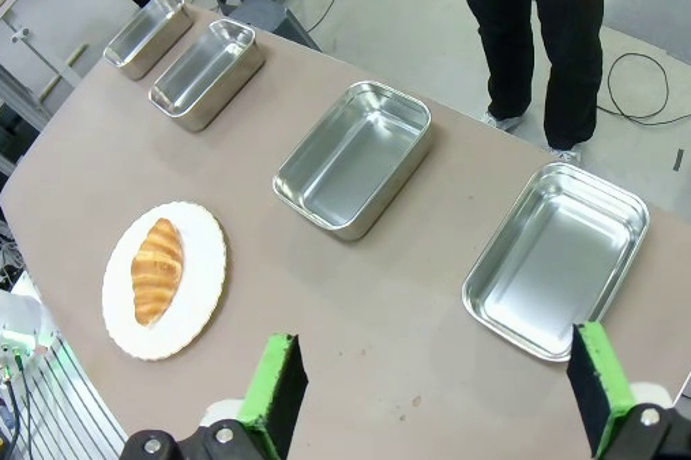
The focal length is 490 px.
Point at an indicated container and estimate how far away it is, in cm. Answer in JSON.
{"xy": [551, 270], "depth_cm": 50.4}
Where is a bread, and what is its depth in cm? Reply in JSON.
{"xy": [157, 264], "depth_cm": 57.6}
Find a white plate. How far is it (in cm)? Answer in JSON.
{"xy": [172, 332], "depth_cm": 55.9}
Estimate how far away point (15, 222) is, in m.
0.76
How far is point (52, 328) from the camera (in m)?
0.73
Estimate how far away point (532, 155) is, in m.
0.56
